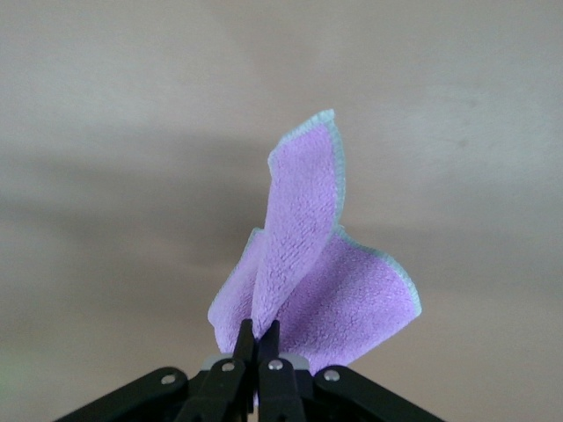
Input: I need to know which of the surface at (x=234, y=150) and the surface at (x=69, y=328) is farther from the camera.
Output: The surface at (x=69, y=328)
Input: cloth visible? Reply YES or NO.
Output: YES
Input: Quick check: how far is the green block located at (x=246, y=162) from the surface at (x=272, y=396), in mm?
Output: Green block not visible
